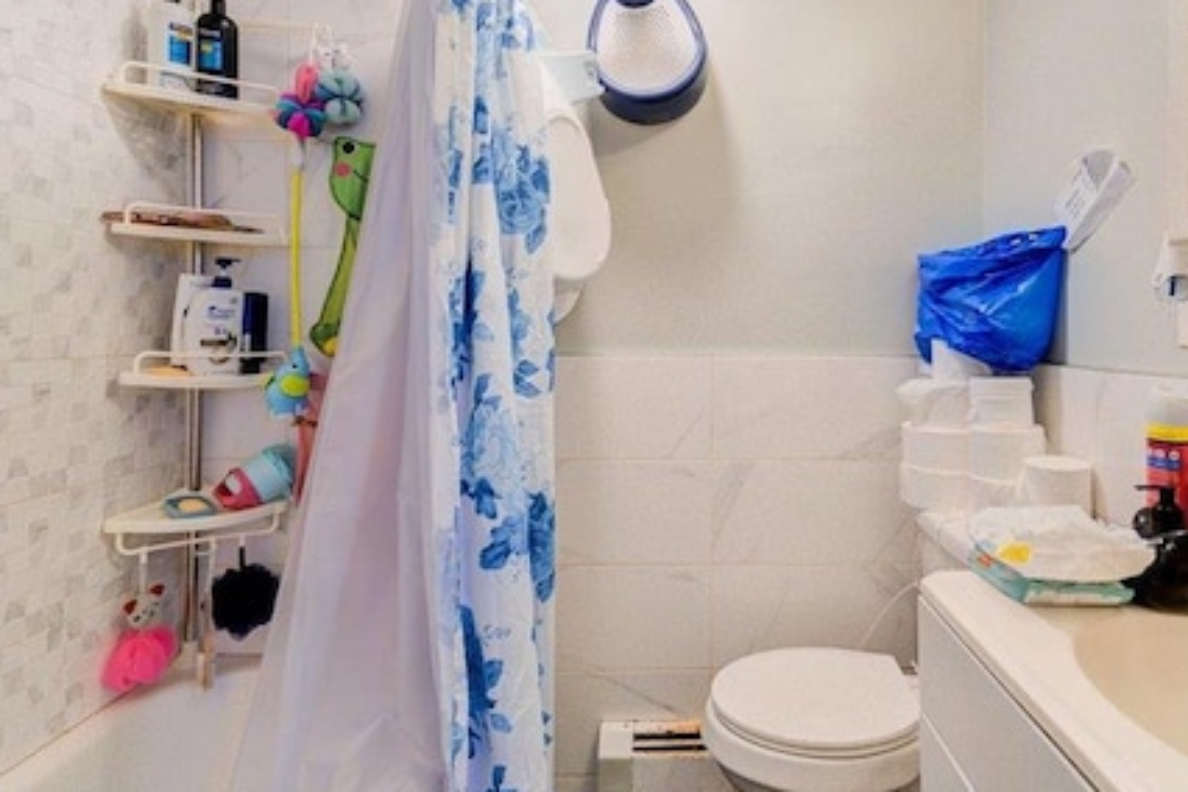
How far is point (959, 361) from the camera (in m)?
1.51
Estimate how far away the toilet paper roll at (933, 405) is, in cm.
149.6
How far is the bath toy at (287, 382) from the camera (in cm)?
152.0
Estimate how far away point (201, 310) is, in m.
1.55
